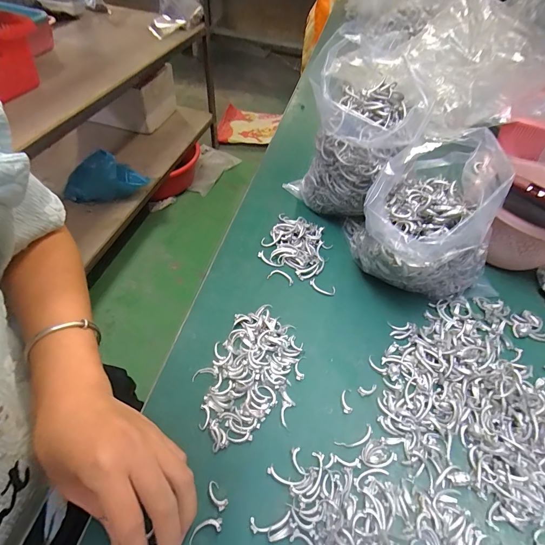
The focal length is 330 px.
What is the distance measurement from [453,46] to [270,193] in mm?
464

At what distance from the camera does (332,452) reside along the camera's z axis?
269 millimetres

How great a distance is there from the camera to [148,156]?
4.575 ft

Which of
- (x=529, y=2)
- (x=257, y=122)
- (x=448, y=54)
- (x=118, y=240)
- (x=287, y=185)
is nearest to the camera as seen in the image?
(x=287, y=185)

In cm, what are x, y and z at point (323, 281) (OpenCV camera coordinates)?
(5.9, 1.1, 38.5)

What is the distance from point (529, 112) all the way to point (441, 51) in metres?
0.202

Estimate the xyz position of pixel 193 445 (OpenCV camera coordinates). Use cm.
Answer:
(-6.3, 13.9, 26.5)

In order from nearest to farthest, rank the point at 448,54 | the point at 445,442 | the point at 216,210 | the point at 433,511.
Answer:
the point at 433,511
the point at 445,442
the point at 448,54
the point at 216,210

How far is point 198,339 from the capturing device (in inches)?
12.74

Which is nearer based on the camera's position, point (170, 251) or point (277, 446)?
point (277, 446)

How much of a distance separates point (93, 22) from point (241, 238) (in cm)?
139.8

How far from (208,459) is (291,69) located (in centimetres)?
259.6

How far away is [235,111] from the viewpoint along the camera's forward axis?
200.9cm

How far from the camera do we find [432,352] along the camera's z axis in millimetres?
326

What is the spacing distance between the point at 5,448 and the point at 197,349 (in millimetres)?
151

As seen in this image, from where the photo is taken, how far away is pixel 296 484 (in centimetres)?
25.1

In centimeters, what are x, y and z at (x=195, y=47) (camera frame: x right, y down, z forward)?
(-53.8, -157.9, 231.8)

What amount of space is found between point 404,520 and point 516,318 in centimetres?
25.2

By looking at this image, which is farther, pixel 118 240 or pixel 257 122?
pixel 257 122

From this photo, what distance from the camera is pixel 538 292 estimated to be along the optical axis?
0.407 metres

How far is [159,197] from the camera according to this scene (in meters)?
1.460

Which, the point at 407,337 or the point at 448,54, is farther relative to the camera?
the point at 448,54

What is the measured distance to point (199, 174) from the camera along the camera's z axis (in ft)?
5.363
